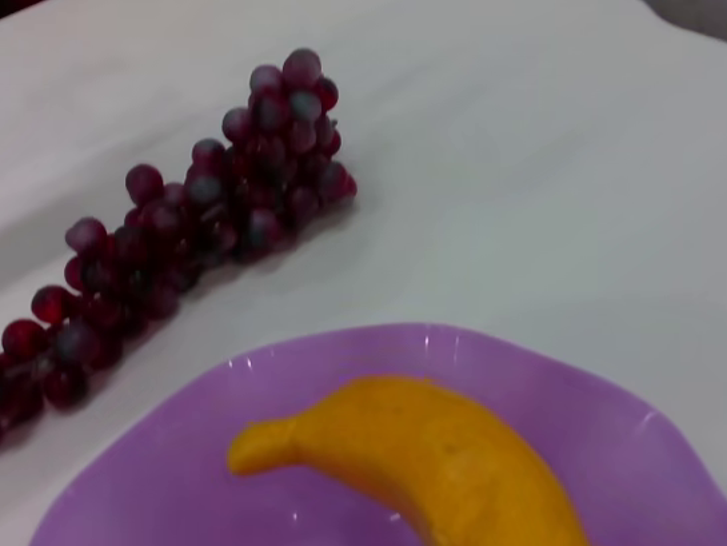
[request] Range to the plate seen at (166, 475), in cm? Answer in JSON.
[reply] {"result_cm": 27.0}
[request] Estimate how far from the lens the spot at (244, 95) is. (Unit: cm) Answer in JSON.
[reply] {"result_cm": 55.3}
[request] hey which is further back, the spot at (254, 410) or the spot at (58, 439)
Answer in JSON.
[reply] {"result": "spot at (58, 439)"}
[request] How far into the scene is the grape seen at (179, 248), counting from the camera, in cm? Answer in JSON.
[reply] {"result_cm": 39.1}
[request] Estimate, in the real 3D scene, the distance from the plate seen at (166, 475) to the spot at (644, 150). (Unit: cm) Answer in JSON.
[reply] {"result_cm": 31.8}
[request] What's the range from the camera to the spot at (99, 199), in cm? Answer in JSON.
[reply] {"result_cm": 48.2}
[request] What's the distance from my viewpoint to the spot at (644, 150), in cm? Answer in JSON.
[reply] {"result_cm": 45.4}
[request] how about the spot at (47, 482), is it farther than 14 centimeters from the camera
Answer in JSON.
[reply] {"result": true}
